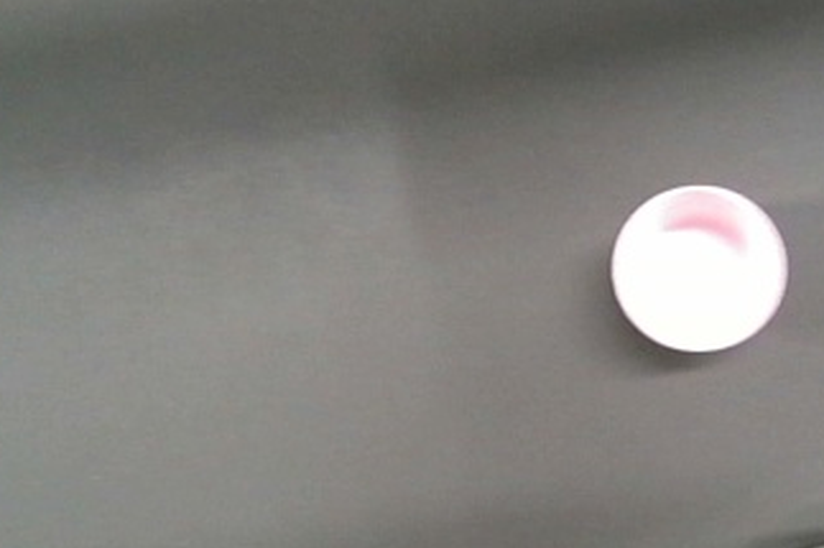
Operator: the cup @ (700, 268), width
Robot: 9.0 centimetres
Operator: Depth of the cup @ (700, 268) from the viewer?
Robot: 52.2 centimetres
